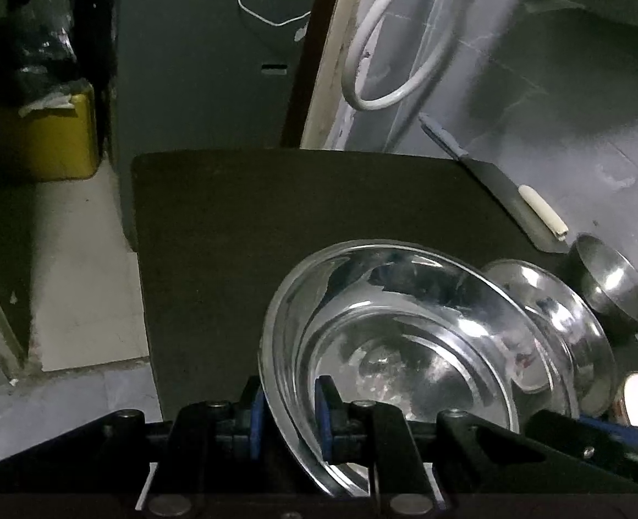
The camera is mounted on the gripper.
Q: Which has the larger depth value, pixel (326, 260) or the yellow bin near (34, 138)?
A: the yellow bin near (34, 138)
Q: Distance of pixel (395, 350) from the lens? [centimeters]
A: about 19.9 cm
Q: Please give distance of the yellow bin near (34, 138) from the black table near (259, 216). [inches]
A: about 54.3 in
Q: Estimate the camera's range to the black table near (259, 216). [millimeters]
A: about 351 mm
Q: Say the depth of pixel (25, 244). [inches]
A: about 45.6 in
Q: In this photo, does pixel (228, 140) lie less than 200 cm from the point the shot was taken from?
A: yes
